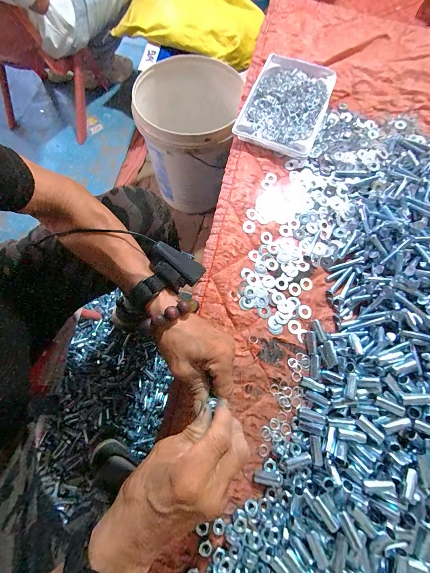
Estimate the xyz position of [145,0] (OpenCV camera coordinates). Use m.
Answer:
(-0.215, -0.878, 0.783)

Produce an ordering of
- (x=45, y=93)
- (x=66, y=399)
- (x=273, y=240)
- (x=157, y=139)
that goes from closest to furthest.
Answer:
(x=273, y=240) → (x=157, y=139) → (x=66, y=399) → (x=45, y=93)

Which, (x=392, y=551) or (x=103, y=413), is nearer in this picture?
(x=392, y=551)

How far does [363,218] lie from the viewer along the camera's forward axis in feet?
1.528

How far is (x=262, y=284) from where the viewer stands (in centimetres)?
45.4

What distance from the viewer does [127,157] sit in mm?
1066

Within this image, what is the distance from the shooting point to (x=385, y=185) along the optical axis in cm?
48.2

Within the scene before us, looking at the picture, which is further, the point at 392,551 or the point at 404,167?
the point at 404,167

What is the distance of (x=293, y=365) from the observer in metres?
0.422

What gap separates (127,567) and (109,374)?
1.858ft

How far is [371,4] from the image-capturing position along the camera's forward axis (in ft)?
1.987

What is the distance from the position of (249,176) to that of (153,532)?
1.631 feet

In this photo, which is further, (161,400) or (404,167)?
(161,400)

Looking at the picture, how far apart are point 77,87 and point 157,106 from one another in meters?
0.296

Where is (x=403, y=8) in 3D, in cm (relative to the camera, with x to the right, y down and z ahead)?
(44.9, -66.7, 62.4)

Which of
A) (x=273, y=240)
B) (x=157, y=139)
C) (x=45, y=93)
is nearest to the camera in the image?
(x=273, y=240)

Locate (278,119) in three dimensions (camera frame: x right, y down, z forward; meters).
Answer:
(0.124, -0.333, 0.528)

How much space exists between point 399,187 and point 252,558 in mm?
575

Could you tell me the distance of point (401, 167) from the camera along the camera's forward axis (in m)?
0.481

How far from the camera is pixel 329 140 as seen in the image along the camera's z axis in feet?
1.699

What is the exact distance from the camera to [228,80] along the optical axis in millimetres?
750

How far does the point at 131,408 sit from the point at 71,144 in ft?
3.343

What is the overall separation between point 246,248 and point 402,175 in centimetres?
30.1
